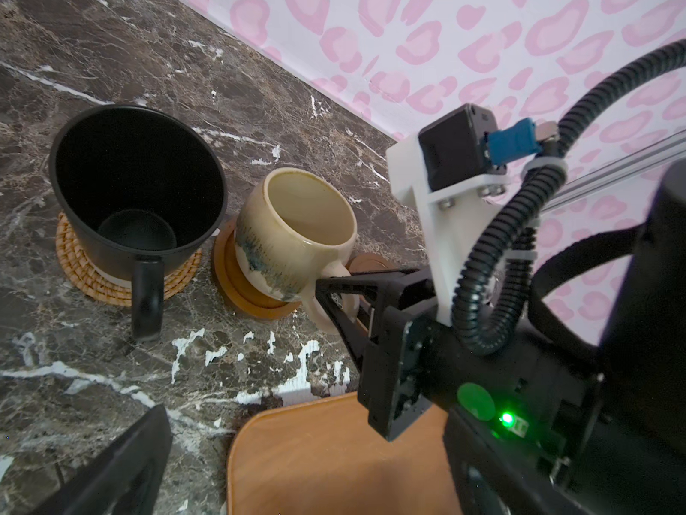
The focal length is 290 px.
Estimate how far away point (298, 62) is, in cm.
46.8
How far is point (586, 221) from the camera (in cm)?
68.0
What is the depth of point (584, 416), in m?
0.101
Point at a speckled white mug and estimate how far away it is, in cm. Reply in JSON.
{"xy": [277, 217], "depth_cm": 20.6}
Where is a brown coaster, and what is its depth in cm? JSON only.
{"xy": [79, 271], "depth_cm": 21.6}
